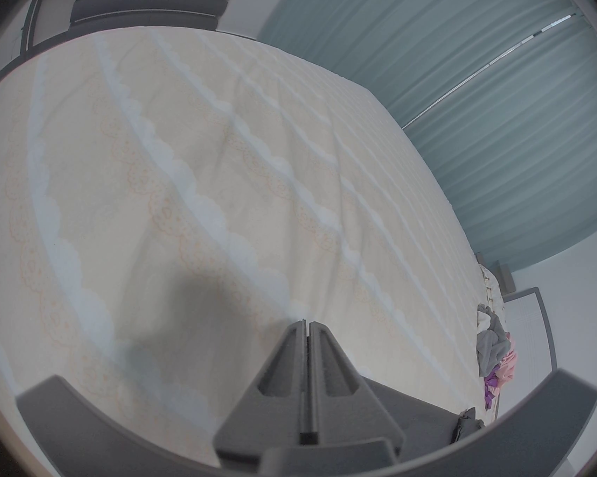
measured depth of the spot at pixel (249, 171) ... 5.1 inches
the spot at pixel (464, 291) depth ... 15.8 inches
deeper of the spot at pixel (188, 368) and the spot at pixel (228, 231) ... the spot at pixel (228, 231)
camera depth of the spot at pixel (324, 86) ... 13.4 inches
